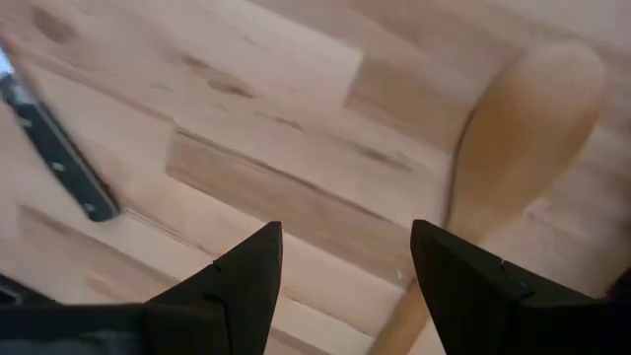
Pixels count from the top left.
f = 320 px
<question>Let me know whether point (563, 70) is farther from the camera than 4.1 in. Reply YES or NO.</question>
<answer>YES</answer>
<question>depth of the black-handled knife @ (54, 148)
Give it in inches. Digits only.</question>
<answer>9.3</answer>
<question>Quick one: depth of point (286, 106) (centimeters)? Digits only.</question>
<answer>20.6</answer>
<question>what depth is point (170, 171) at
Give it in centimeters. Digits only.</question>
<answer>24.0</answer>
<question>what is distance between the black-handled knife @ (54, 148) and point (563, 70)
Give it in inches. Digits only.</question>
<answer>13.3</answer>
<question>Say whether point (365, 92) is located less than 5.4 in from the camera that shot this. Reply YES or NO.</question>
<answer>NO</answer>
